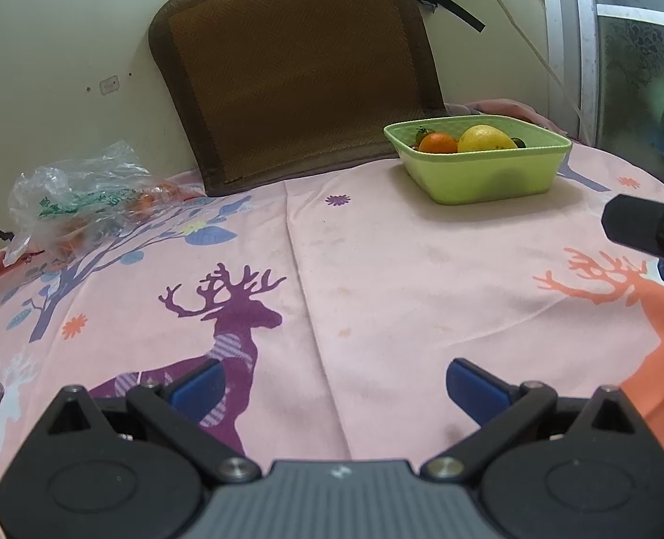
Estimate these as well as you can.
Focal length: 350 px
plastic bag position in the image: (76, 192)
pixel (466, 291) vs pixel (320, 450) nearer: Pixel (320, 450).
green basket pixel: (488, 177)
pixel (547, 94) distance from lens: 0.527 meters.
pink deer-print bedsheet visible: Yes.
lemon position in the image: (486, 139)
